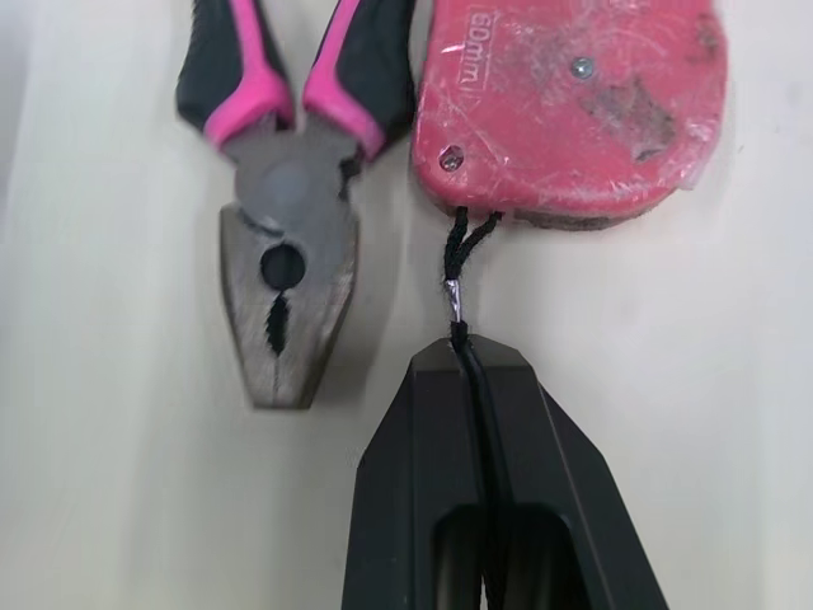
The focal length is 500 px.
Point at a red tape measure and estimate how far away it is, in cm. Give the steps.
Position in the image: (571, 103)
Edge pixels: (417, 115), (723, 115)
Span in the image = 723 - 417 = 306 px
Actual span ~ 5.7 cm
Depth = focal length * actual span / span in the image = 500 * 5.7 / 306 = 9.3 cm
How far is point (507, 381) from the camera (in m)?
0.08
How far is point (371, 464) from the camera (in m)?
0.07
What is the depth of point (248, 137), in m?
0.10
